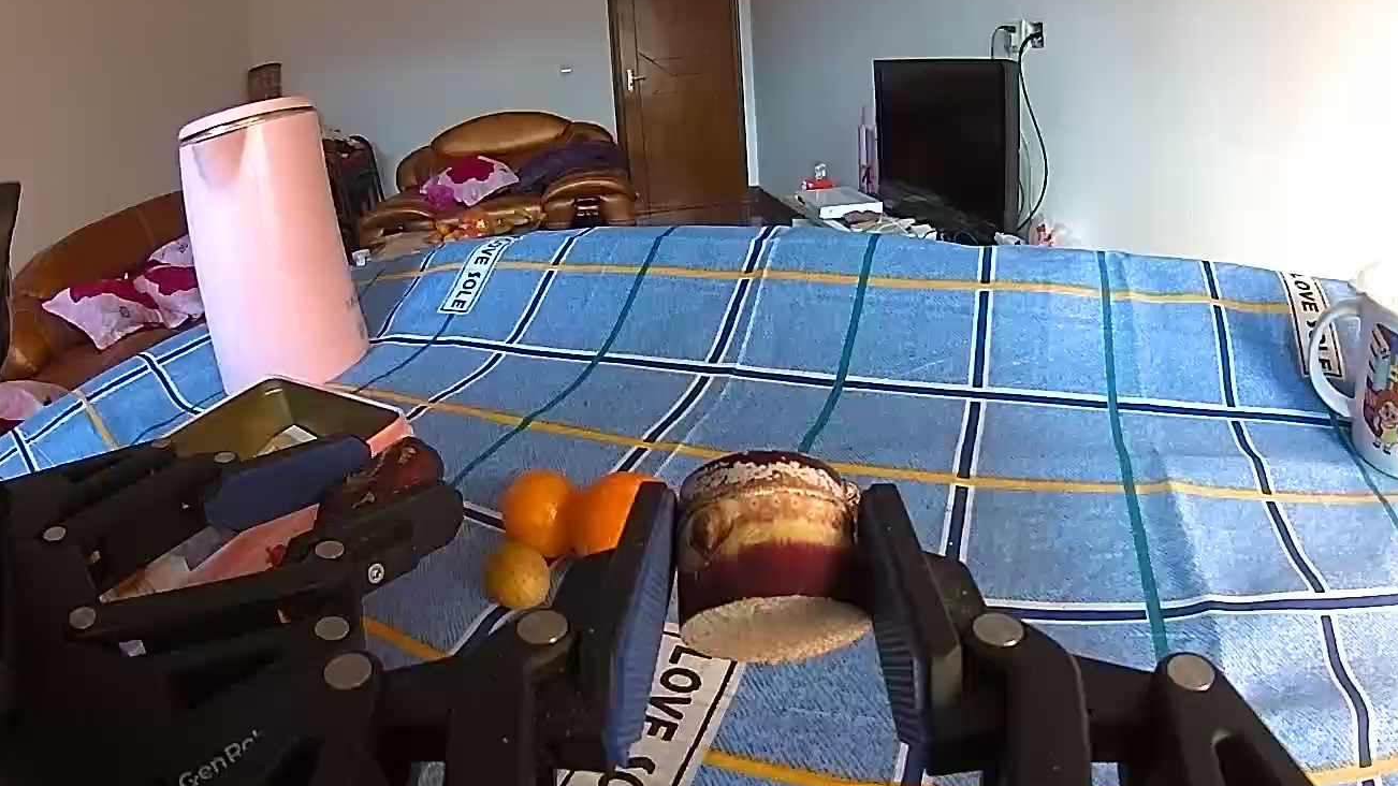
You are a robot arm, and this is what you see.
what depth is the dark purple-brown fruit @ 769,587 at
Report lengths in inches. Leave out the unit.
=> 3.8
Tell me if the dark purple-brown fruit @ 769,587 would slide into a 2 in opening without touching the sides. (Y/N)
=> Y.
